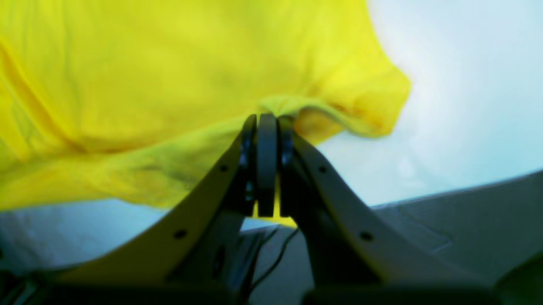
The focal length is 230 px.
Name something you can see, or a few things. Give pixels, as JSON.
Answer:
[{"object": "t-shirt", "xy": [169, 76]}]

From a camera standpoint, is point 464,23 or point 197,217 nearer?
point 197,217

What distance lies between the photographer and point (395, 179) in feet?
0.657

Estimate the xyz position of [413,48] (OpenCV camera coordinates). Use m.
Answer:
(0.097, -0.072, 0.159)

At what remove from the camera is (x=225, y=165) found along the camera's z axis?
85 mm

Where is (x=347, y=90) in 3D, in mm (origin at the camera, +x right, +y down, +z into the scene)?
(51, -43, 158)

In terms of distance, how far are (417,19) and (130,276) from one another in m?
0.199

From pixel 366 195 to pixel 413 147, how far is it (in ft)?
0.190

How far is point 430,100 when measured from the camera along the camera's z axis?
17.1 centimetres

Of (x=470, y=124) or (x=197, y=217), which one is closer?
(x=197, y=217)

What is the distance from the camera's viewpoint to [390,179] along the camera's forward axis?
0.201 metres

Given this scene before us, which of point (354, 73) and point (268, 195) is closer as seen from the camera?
point (268, 195)

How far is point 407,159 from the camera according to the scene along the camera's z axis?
192mm

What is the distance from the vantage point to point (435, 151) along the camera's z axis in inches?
7.29

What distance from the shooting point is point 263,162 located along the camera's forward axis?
0.086m

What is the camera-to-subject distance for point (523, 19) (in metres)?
0.140

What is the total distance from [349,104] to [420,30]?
67 mm

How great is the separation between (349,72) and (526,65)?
0.378 feet
